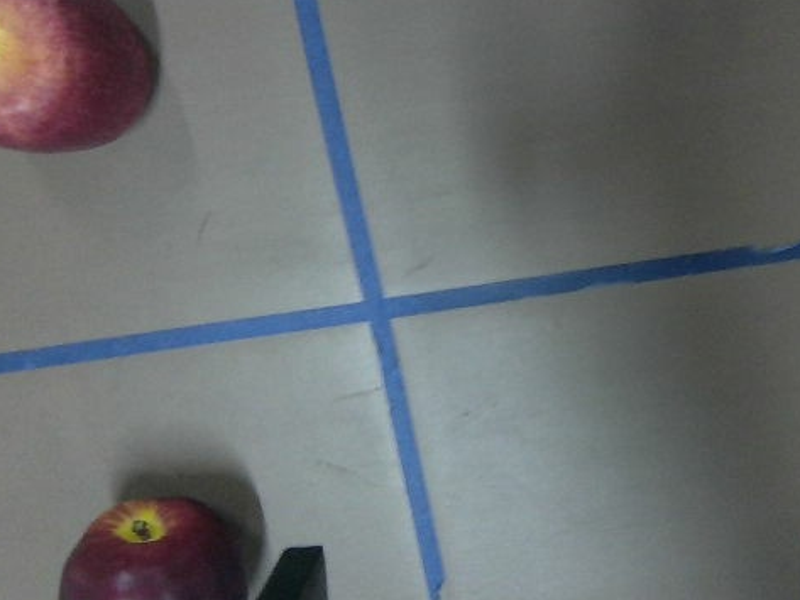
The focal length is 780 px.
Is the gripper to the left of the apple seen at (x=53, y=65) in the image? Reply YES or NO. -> NO
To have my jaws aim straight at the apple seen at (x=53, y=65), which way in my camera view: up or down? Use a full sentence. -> From the wrist cam's viewpoint, getting the tool on the apple seen at (x=53, y=65) means going up.
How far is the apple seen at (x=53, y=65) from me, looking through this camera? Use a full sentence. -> From where the picture was taken, the apple seen at (x=53, y=65) is about 11.2 inches away.
